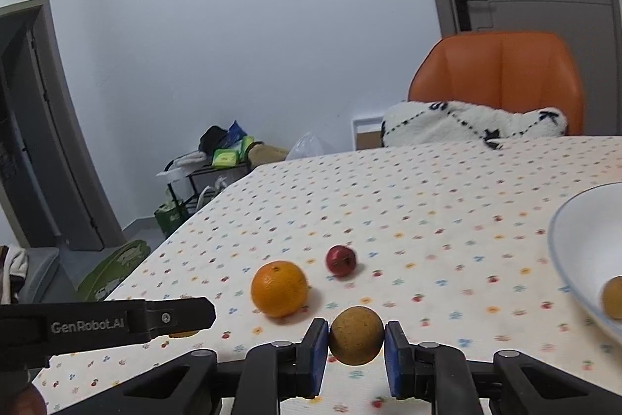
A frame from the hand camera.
If someone pokes the right side of the red fruit at [341, 259] from the camera's perspective, does it slide farther or closer with respect to the round brown fruit at [621, 291]?

farther

A person stands opposite the camera, facing it. Is 'reach right from the round brown fruit at [621, 291]' the right advice for getting the red fruit at [341, 259]?

yes

If I tell someone to run a cable straight from the camera to one object, which needs less cable, the red fruit at [341, 259] or the round brown fruit at [621, 291]?

the round brown fruit

A time-of-flight sensor at the camera times light round trips. Which gives the shorter round trip: the round brown fruit at [621, 291] or the red fruit at [341, 259]?

the round brown fruit

If this photo were printed on thin paper, held up to a light and viewed from the back, on which side would the white plate at [589, 248] be: right or left?

left

